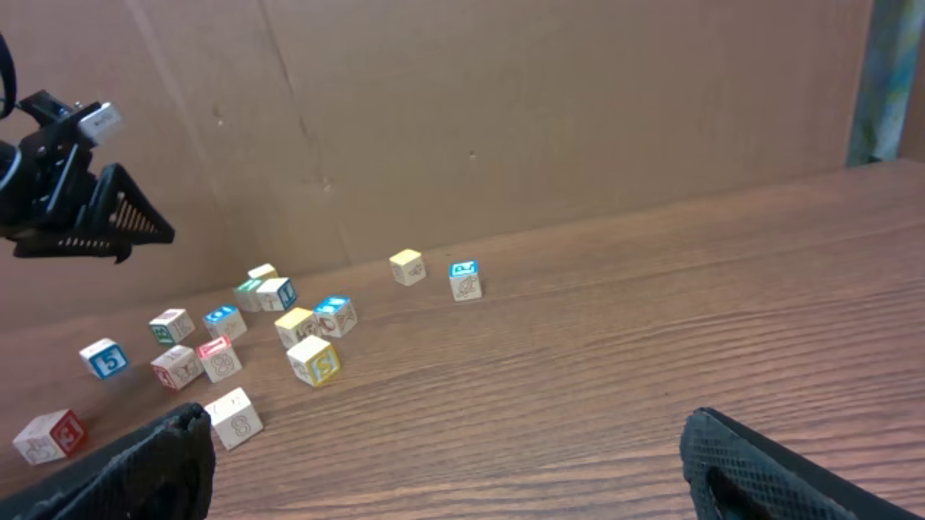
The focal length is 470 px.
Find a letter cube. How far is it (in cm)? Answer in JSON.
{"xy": [178, 367], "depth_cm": 44.9}
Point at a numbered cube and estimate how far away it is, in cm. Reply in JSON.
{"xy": [52, 435], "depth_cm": 39.1}
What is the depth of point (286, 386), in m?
0.43
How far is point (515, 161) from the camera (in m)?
0.58
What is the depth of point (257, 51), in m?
0.53
